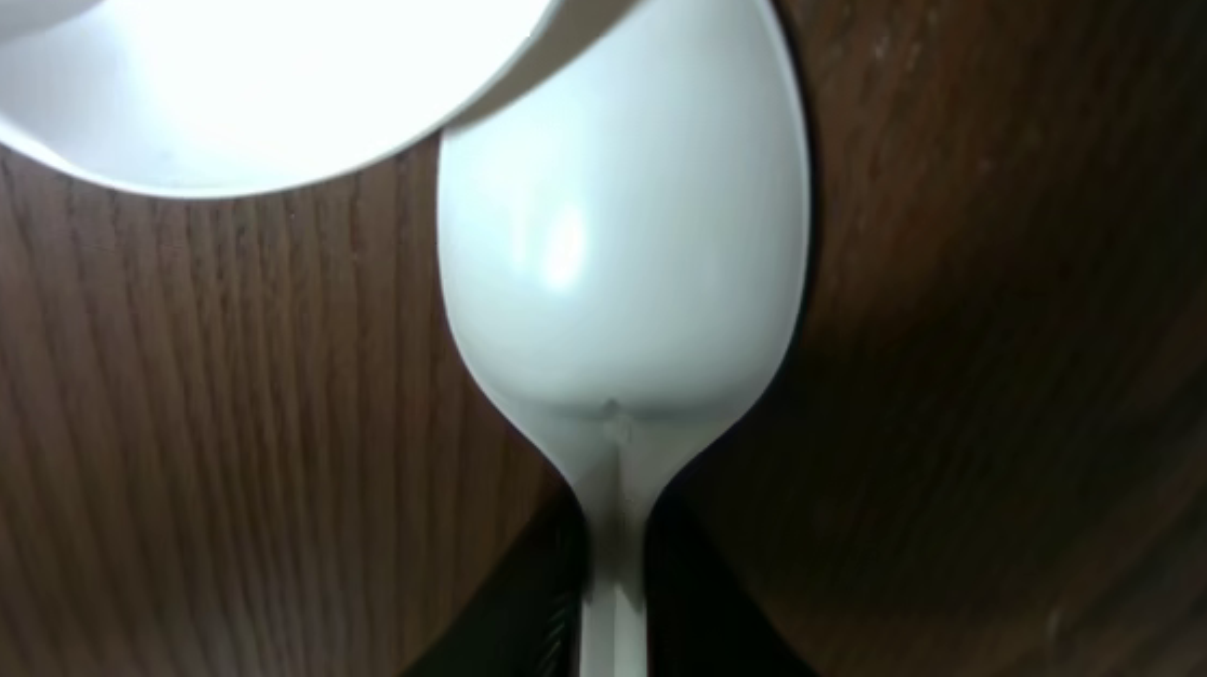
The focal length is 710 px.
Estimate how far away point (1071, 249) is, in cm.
7.6
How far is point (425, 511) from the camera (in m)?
0.10
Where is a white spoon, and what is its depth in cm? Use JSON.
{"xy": [626, 178], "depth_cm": 6.9}
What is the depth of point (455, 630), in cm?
6.1
